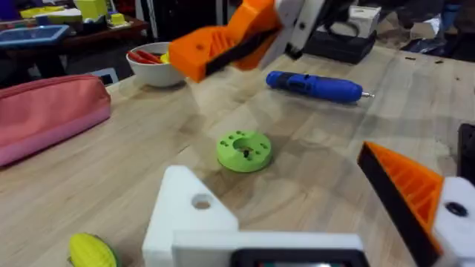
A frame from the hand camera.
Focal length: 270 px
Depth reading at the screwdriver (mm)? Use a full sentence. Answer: The camera is separated from the screwdriver by 573 millimetres.
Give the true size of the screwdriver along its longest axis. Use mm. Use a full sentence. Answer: A ruler laid along the screwdriver would read about 228 millimetres.
